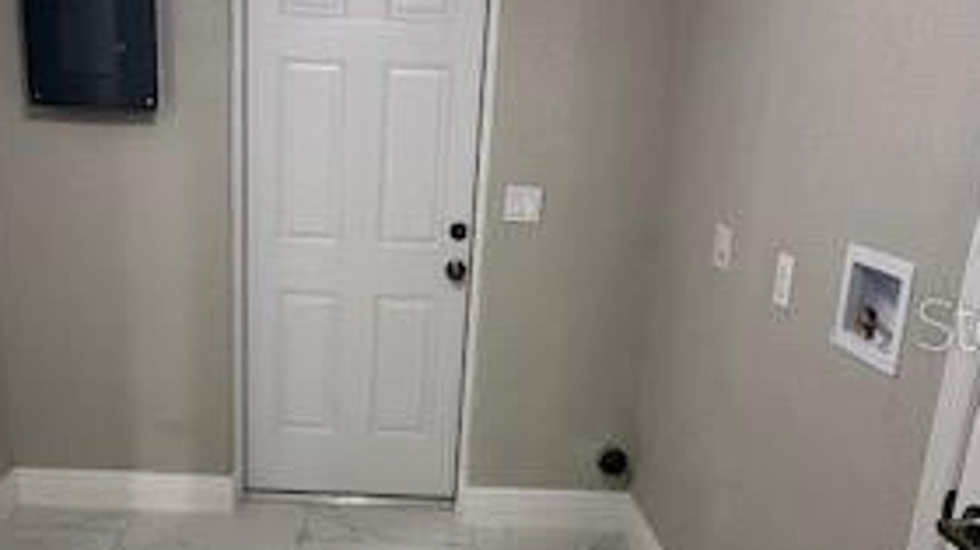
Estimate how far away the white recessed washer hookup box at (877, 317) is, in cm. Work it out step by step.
Edge pixels: (882, 253), (863, 363)
True span ≈ 20.6 cm
Span in pixels = √((882 − 863)² + (363 − 253)²) = 112 px
Focal length ≈ 860 px
Depth = focal length × true span ÷ span in pixels = 860 × 20.6 ÷ 112 = 158.2 cm
